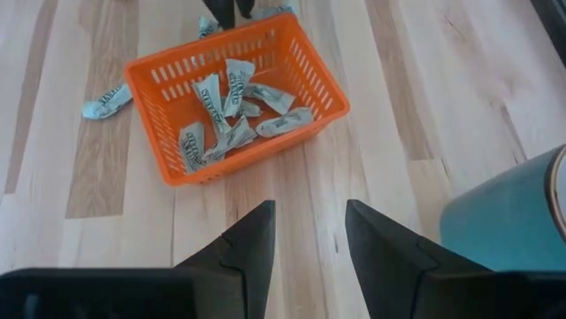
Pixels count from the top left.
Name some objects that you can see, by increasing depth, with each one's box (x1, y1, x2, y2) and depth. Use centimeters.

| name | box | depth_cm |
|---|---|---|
| blue container | [440, 145, 566, 270] | 17.2 |
| orange plastic basket | [126, 13, 349, 186] | 28.8 |

